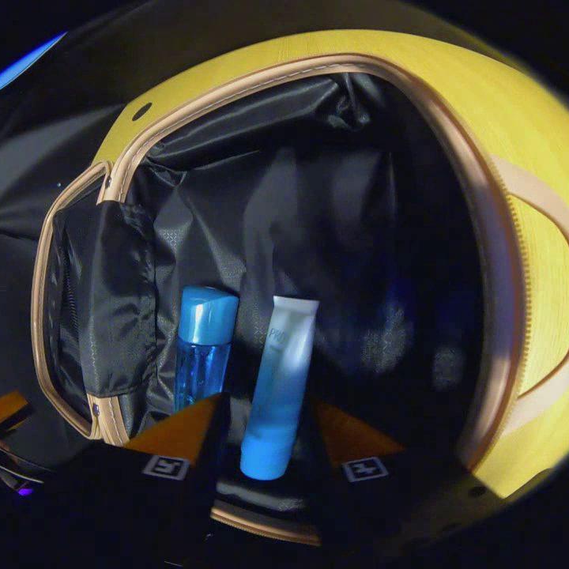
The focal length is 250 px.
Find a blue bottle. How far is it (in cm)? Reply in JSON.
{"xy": [205, 351], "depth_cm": 14.8}
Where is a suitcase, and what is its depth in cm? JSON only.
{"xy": [307, 197], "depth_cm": 15.1}
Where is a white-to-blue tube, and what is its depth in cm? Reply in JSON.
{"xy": [280, 386], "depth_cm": 12.0}
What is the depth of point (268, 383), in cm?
12.3
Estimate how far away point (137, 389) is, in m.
0.17
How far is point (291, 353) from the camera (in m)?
0.12
